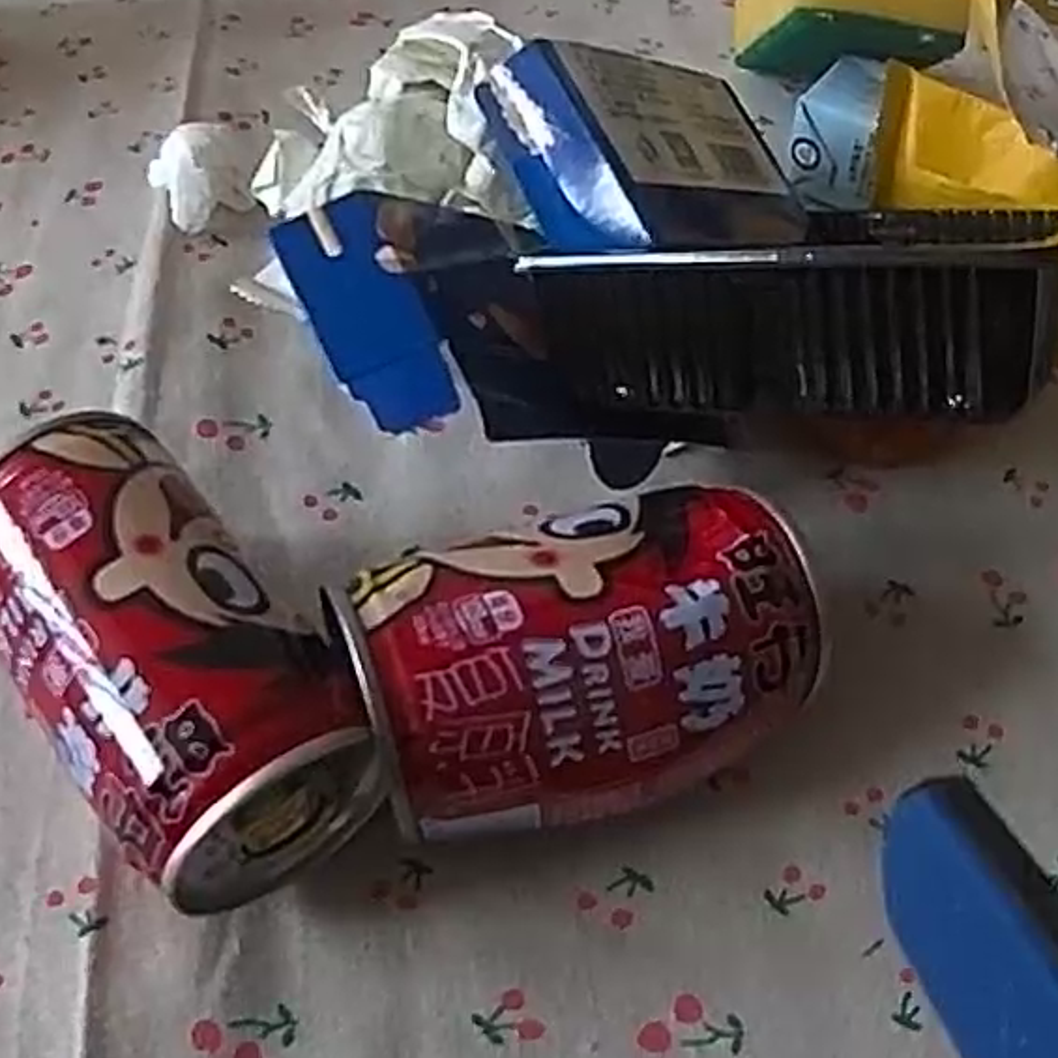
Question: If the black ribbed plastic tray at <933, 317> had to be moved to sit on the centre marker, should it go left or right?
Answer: left

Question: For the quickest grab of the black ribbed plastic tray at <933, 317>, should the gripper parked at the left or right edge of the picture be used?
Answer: right

